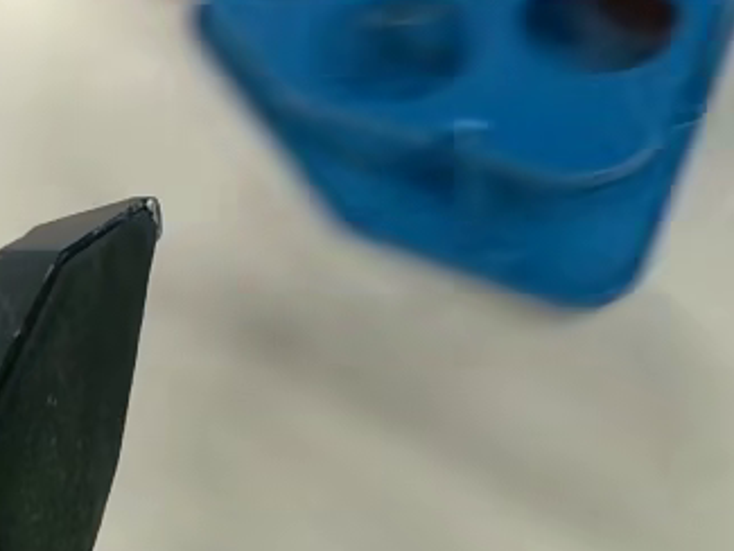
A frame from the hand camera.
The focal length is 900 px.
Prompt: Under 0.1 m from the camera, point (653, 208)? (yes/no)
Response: No.

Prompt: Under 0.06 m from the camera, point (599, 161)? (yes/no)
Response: No.

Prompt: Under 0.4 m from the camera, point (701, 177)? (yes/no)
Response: Yes.

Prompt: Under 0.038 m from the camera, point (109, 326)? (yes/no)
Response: No.

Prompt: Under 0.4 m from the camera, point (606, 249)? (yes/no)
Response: Yes.

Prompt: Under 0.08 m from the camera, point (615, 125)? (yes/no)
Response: No.

